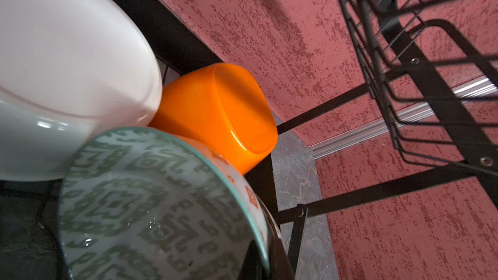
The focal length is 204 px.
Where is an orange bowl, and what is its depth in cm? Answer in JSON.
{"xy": [220, 110], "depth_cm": 14.6}
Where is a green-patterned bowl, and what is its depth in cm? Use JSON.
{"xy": [139, 210], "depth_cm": 13.4}
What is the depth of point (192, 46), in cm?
21.4
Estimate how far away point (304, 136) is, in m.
0.659
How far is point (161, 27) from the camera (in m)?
0.194
